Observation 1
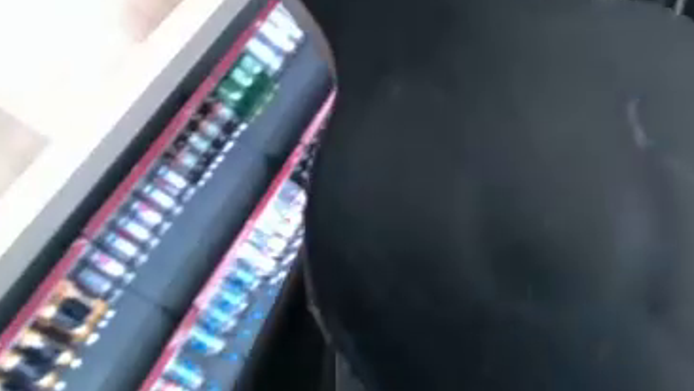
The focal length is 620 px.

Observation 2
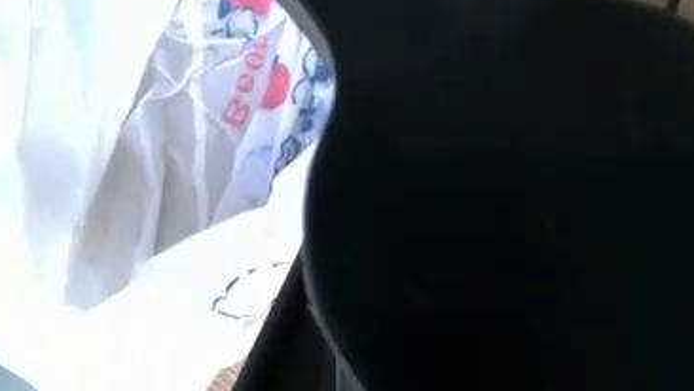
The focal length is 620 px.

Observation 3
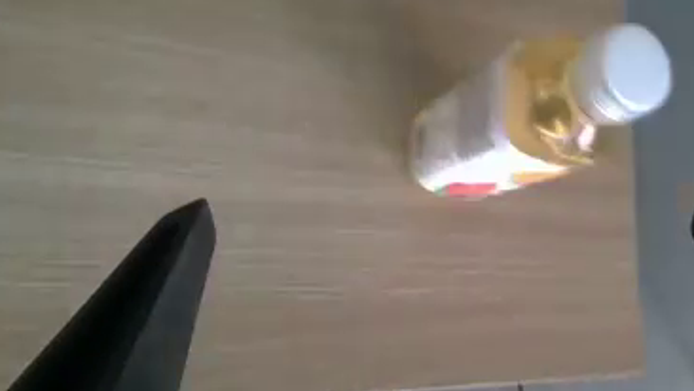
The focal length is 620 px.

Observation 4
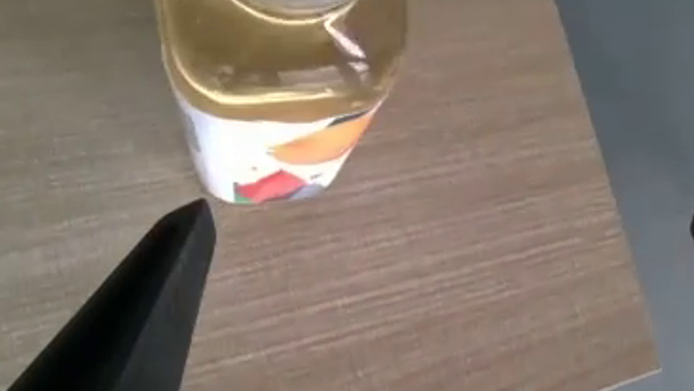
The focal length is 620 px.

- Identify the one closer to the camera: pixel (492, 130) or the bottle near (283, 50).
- The bottle near (283, 50)
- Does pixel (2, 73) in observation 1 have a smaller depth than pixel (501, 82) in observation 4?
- No
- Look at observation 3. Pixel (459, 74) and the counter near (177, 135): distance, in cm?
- Approx. 20.0cm
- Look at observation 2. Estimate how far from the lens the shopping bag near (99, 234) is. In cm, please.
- Approx. 39.5cm
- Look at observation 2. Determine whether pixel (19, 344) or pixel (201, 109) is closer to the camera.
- Pixel (19, 344)
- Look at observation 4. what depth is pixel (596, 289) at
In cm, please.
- Approx. 29.4cm
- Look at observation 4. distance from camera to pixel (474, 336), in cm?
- Approx. 27.8cm
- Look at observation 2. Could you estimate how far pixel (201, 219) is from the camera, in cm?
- Approx. 34.9cm
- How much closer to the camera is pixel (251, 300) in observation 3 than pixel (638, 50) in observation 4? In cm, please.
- 92.2cm
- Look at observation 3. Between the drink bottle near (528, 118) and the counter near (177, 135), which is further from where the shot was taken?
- The counter
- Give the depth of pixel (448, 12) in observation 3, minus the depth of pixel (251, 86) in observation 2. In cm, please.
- 9.7cm
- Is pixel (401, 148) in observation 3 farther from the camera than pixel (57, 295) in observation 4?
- Yes
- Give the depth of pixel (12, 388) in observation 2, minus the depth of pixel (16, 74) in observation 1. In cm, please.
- 83.9cm
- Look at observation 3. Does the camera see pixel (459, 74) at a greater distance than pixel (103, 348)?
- Yes
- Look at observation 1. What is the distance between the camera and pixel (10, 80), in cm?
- Approx. 68.1cm
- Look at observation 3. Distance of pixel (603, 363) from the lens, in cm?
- Approx. 43.9cm
